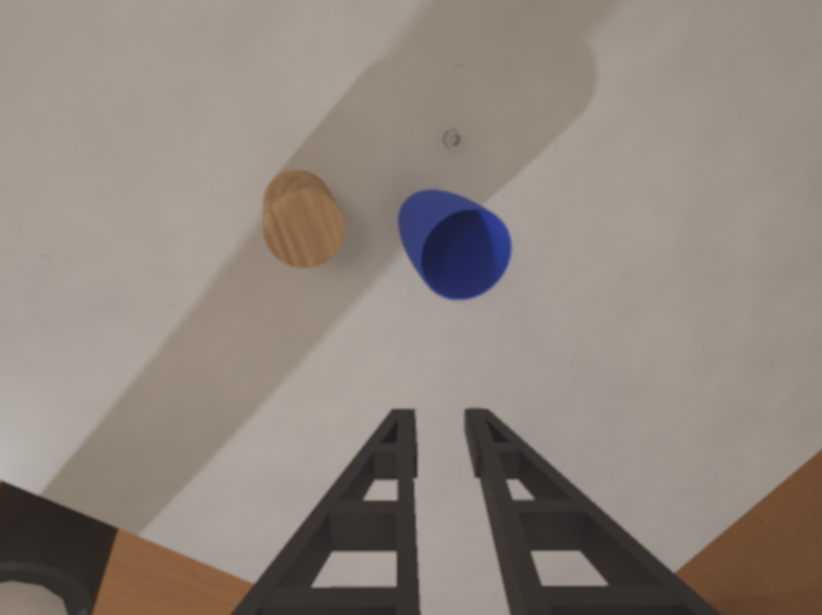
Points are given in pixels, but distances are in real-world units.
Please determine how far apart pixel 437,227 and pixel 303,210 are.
about 0.092 metres
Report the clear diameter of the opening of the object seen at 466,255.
about 0.044 metres
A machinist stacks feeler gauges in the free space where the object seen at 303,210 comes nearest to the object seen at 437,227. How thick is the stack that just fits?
about 0.032 metres
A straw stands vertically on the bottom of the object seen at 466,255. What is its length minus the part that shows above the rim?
about 0.060 metres
